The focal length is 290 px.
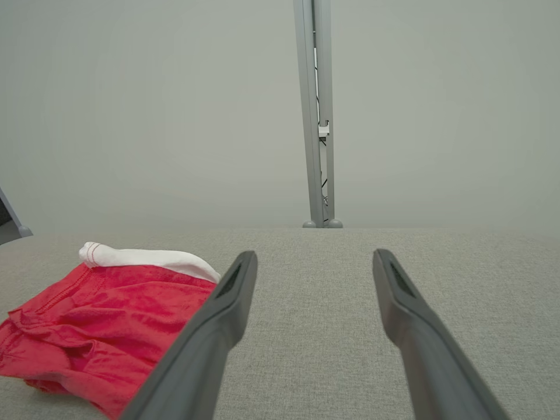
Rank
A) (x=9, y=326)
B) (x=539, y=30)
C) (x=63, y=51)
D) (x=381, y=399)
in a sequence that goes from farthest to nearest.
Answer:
(x=63, y=51) → (x=539, y=30) → (x=9, y=326) → (x=381, y=399)

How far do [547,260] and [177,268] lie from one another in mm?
462

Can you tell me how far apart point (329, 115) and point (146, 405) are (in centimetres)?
69.8

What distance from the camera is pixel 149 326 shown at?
249 mm

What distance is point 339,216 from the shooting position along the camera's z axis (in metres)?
0.791

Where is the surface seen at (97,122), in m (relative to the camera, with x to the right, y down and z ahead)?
(-0.472, -0.226, 0.815)

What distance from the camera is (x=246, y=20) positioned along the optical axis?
2.109 ft

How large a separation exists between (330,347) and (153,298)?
170 mm

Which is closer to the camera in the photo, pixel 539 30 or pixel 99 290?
pixel 99 290

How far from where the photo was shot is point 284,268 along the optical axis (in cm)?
37.9

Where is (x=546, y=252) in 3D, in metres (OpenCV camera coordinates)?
(0.372, 0.058, 0.359)

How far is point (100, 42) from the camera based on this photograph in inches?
28.67

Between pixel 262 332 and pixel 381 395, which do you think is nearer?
pixel 381 395

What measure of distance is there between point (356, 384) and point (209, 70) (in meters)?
0.700

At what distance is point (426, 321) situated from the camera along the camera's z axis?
0.231 ft

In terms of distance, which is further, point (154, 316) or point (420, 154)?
point (420, 154)

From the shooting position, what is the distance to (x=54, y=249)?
0.533 meters

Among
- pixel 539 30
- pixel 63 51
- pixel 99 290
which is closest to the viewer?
pixel 99 290

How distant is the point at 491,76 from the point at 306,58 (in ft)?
1.283

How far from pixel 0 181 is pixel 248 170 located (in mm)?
811

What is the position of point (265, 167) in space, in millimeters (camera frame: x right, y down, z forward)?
(-38, -108, 767)

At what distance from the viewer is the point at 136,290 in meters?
0.280

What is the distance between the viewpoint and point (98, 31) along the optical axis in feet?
2.357
